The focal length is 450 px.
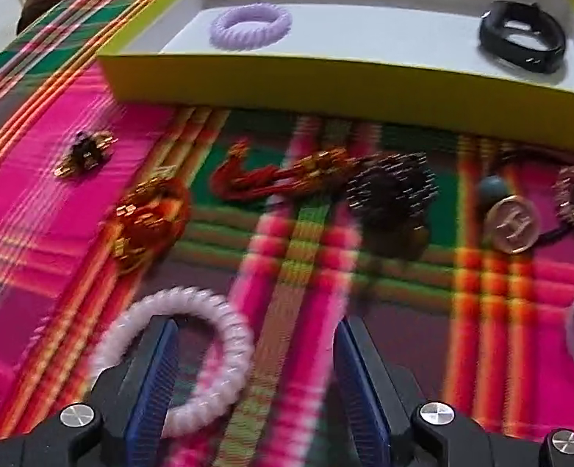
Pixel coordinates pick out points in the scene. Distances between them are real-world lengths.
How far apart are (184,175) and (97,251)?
0.052m

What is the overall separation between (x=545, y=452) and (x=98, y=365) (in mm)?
131

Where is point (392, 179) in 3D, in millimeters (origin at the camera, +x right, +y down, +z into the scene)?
(37, -19, 156)

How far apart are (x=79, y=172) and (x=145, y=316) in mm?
101

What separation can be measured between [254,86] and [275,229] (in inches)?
3.01

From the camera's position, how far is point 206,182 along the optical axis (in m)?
0.194

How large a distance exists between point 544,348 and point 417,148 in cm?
10.2

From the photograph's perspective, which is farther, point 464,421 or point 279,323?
point 279,323

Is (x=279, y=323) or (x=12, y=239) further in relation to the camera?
(x=12, y=239)

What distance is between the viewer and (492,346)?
5.24 inches

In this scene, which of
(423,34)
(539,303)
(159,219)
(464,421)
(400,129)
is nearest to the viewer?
(464,421)

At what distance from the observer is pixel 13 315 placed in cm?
15.9

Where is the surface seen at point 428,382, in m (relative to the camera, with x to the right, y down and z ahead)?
(0.044, 0.046, 0.129)

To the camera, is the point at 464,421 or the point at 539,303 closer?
the point at 464,421

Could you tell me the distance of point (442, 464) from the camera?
0.222ft

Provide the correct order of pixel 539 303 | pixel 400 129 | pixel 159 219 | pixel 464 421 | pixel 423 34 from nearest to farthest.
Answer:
1. pixel 464 421
2. pixel 539 303
3. pixel 159 219
4. pixel 400 129
5. pixel 423 34

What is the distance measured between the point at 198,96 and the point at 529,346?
18.8cm

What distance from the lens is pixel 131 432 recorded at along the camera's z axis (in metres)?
0.075

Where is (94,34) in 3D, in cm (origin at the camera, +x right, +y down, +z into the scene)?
(-15.5, -16.2, 31.9)

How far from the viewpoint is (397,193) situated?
0.156 metres

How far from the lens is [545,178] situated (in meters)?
0.172

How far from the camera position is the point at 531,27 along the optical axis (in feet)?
0.800

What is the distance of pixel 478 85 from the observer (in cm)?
16.9
